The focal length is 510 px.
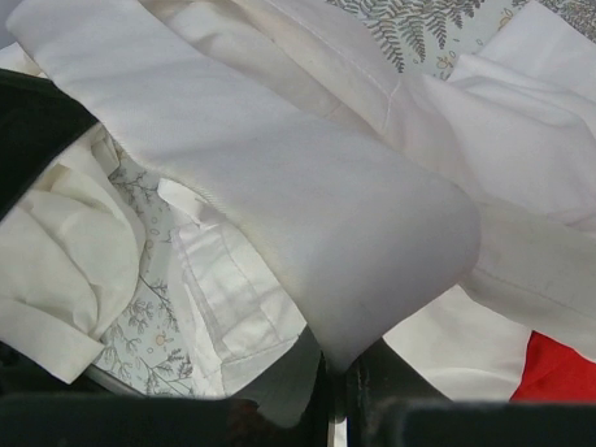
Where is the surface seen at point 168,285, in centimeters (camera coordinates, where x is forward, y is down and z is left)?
(44.4, 5.3, 11.0)

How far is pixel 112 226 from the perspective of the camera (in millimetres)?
494

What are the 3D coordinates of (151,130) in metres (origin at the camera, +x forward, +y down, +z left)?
(0.150, -0.026, 0.041)

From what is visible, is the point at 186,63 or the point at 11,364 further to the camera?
the point at 11,364

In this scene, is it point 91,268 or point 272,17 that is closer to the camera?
point 272,17

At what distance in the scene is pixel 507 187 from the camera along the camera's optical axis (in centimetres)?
28.6

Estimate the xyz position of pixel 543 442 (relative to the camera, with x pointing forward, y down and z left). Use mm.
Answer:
(31, 14, -16)

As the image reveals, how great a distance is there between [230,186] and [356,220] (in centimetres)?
3.4

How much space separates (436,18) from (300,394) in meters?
0.395

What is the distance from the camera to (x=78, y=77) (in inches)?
6.62

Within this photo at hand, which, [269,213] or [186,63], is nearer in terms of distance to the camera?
[269,213]

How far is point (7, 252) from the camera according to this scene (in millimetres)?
467

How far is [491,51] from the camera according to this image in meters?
0.379

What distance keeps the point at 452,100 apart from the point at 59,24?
0.222m

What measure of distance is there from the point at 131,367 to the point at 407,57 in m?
0.358

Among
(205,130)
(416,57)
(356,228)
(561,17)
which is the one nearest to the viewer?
(356,228)

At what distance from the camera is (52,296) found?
19.13 inches

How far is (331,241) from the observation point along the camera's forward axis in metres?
0.120

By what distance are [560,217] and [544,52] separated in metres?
0.153

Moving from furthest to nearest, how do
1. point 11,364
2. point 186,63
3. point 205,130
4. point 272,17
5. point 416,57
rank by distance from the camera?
point 11,364
point 416,57
point 272,17
point 186,63
point 205,130

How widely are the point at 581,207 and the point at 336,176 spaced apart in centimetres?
20.4

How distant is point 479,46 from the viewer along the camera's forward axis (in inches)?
15.21

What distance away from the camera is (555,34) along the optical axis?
1.181ft
